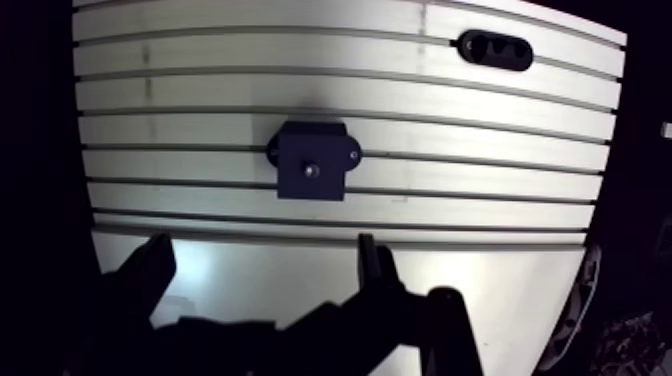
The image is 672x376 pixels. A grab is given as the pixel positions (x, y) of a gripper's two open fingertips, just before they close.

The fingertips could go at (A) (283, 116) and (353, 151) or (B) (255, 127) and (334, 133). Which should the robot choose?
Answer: A

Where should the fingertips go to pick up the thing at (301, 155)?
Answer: [[273, 159], [352, 162]]

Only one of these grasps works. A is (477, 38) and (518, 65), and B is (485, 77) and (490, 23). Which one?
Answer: B

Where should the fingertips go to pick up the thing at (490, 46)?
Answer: [[497, 77], [499, 26]]

